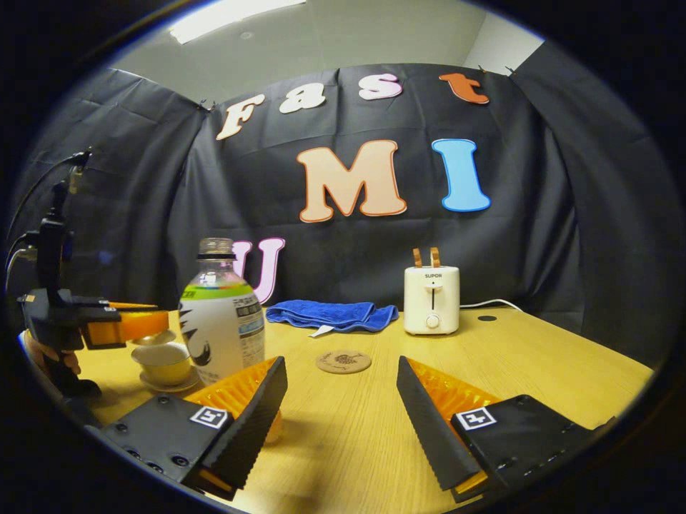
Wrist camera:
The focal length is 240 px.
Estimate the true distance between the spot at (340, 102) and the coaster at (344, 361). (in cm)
About 112.4 centimeters
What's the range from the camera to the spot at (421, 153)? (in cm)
About 73.9 centimeters
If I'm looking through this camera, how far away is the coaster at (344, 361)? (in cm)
About 39.0 centimeters
